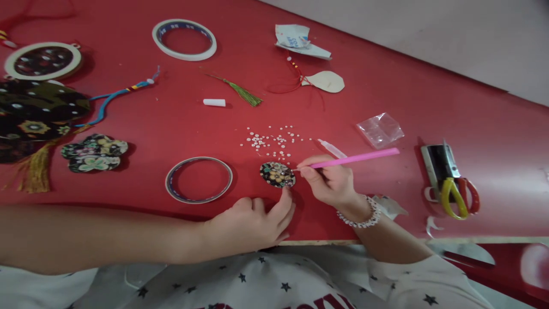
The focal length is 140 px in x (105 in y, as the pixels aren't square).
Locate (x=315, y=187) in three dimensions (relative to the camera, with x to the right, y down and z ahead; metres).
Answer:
(0.053, 0.059, 0.181)

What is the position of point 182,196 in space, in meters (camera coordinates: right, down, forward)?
(-0.129, 0.078, 0.182)

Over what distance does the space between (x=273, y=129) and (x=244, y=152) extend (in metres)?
0.076

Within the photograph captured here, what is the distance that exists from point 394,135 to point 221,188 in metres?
0.373

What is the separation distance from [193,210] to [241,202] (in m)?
0.076

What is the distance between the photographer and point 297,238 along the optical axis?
0.725 feet

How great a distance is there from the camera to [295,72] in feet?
0.869

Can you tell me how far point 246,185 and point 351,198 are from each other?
0.150m

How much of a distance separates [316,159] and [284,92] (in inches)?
7.15

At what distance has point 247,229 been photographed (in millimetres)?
143

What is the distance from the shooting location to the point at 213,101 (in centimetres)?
20.6

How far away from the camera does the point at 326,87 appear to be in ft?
0.925

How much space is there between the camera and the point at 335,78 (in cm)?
29.1

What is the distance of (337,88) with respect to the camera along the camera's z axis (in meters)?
0.288

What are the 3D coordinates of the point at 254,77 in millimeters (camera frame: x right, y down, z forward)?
(-36, -183, 238)

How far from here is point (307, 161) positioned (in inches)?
7.25

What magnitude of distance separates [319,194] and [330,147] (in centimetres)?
12.1

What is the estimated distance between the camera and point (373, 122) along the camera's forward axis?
0.298m
